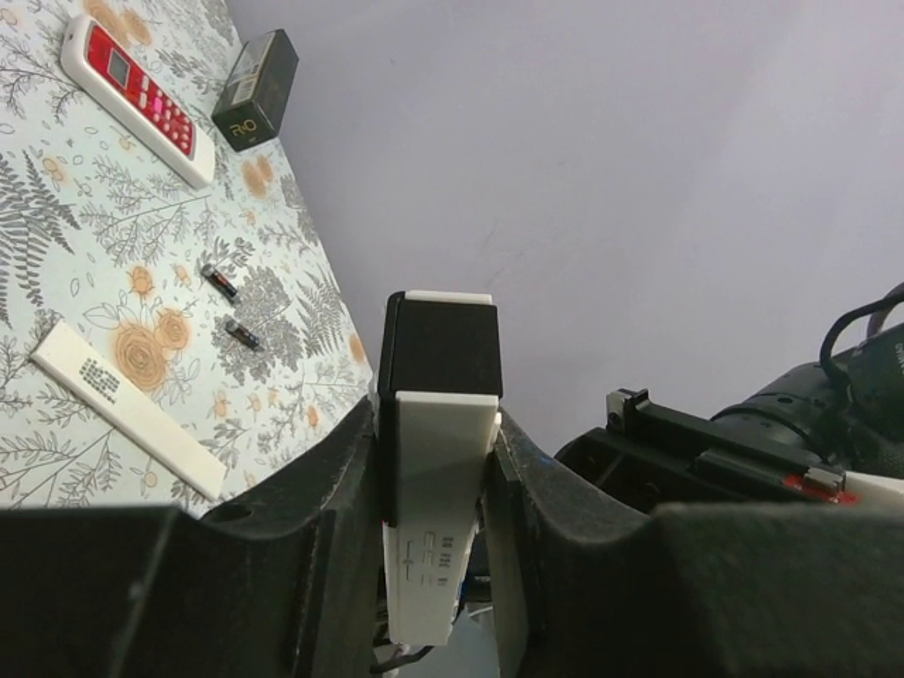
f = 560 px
[request] Would you say the long white remote control at (x=64, y=353) is wider than 5.5 centimeters? Answer yes or no.
[reply] no
[request] whats closer to the camera the black box at (x=252, y=102) or the long white remote control at (x=64, y=353)
[reply] the long white remote control
